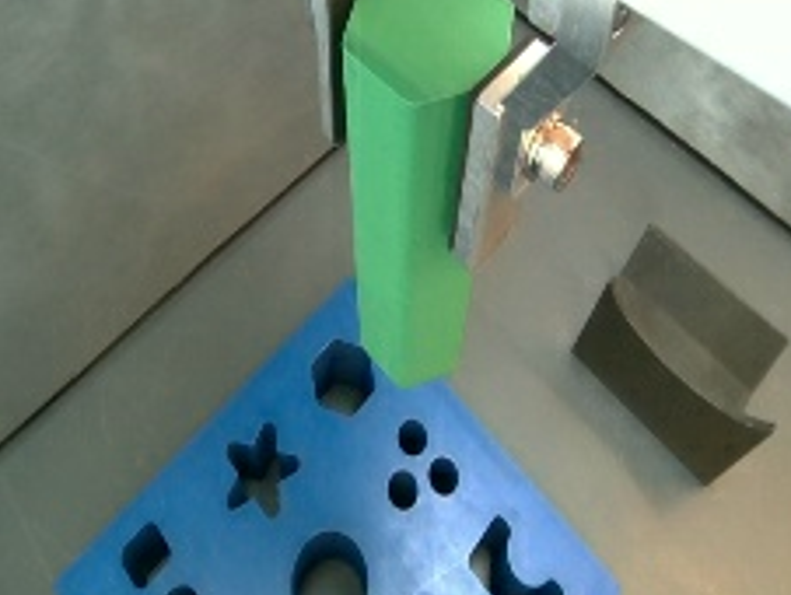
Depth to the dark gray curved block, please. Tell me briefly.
45.0cm from the camera.
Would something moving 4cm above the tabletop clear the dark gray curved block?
no
